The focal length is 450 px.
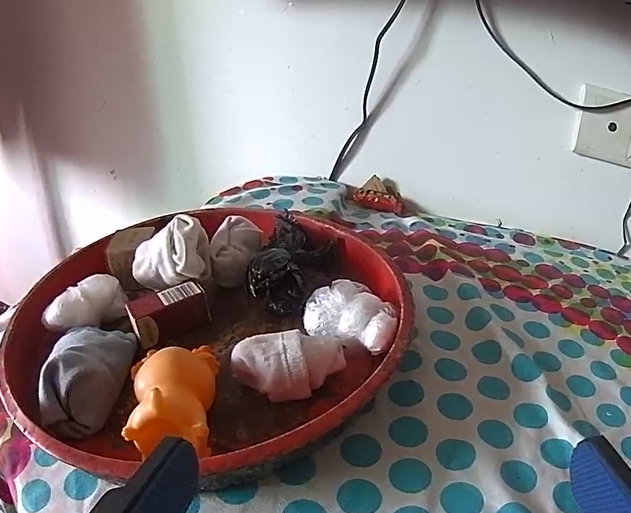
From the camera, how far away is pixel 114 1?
629mm

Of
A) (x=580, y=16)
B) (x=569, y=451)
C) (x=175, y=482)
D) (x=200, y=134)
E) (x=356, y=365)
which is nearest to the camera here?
(x=175, y=482)

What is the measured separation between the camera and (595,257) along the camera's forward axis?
466 millimetres

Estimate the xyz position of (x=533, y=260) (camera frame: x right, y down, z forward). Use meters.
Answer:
(0.246, 0.000, 0.463)

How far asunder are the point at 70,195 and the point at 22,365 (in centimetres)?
71.3

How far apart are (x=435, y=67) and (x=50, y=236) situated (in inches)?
38.11

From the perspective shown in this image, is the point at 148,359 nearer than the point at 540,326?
Yes

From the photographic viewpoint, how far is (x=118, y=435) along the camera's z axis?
0.839 ft

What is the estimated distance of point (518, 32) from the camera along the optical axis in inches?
16.88

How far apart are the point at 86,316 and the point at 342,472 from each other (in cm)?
23.9

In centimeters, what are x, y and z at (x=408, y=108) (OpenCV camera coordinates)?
(11.0, -18.7, 52.7)

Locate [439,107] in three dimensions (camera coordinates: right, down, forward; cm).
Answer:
(14.5, -18.6, 51.0)

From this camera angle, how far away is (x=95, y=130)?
2.523ft

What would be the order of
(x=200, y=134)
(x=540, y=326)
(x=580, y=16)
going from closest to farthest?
(x=540, y=326)
(x=580, y=16)
(x=200, y=134)

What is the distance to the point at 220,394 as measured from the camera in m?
0.292

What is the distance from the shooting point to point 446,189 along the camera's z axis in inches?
21.71

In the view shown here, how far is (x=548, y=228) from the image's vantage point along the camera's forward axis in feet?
1.675

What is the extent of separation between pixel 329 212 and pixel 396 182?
0.378 feet

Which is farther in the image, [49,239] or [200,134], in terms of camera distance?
[49,239]

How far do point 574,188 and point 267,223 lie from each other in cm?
36.6

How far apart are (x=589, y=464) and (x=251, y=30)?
0.627m

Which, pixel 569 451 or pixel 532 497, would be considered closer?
pixel 532 497

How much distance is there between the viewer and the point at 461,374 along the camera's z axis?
30.5 cm
